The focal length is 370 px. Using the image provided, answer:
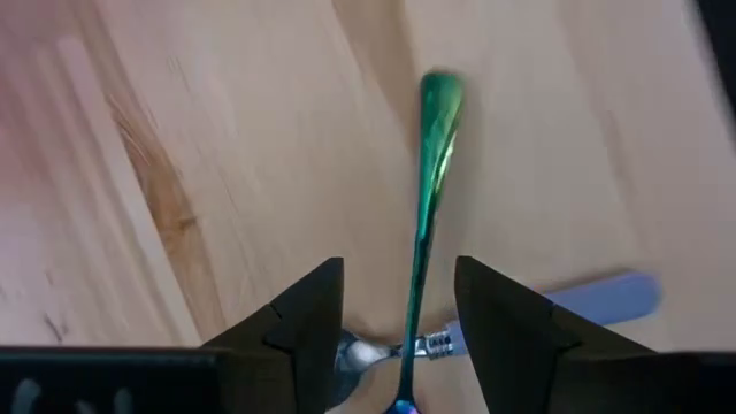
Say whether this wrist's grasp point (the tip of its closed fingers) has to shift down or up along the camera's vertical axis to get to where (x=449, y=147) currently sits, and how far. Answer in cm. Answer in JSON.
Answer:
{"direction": "up", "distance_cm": 4.3}

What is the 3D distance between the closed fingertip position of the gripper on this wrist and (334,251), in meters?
0.04

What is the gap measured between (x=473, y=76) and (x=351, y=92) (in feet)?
0.15

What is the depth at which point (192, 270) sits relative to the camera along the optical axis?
0.14 meters

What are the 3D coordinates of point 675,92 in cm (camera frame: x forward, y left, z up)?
(14.4, -11.9, 4.6)

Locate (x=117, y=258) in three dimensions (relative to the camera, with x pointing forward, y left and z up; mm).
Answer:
(141, 97, -18)

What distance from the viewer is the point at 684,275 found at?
147 mm

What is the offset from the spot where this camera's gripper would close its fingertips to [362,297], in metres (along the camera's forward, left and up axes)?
(0.034, 0.013, -0.014)

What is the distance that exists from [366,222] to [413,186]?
2.3 cm

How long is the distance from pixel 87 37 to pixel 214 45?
47 mm

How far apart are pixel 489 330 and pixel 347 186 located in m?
0.08

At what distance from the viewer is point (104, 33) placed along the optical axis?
0.14 meters

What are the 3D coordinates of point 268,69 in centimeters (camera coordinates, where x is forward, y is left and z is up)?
(14.0, 3.9, 5.3)

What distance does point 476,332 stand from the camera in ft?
0.29

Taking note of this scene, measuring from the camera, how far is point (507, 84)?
0.14 m

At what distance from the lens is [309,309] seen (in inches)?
2.78

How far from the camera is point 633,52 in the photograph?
143mm

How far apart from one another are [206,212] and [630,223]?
0.17 metres

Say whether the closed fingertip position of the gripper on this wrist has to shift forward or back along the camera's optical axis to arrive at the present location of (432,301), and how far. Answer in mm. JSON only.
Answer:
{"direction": "forward", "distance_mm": 35}

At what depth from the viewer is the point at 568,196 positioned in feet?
0.47

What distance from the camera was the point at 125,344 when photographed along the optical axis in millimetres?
143

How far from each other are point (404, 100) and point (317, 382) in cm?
10.5

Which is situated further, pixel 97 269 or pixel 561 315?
pixel 97 269

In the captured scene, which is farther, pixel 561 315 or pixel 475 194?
pixel 475 194

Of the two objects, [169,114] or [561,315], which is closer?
[561,315]
